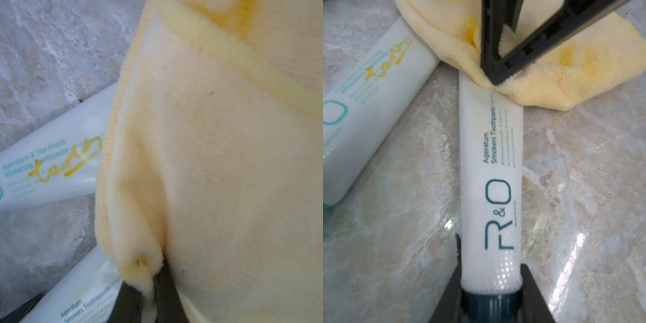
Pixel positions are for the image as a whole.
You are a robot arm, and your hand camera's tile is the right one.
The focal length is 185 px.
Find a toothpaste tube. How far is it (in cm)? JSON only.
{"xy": [489, 176], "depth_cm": 8.9}
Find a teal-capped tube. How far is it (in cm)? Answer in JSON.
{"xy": [332, 128], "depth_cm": 8.7}
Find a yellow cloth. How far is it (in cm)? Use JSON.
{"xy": [579, 71], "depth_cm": 12.4}
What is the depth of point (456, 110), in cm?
12.6
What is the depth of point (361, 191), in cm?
10.6
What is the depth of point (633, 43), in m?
0.14
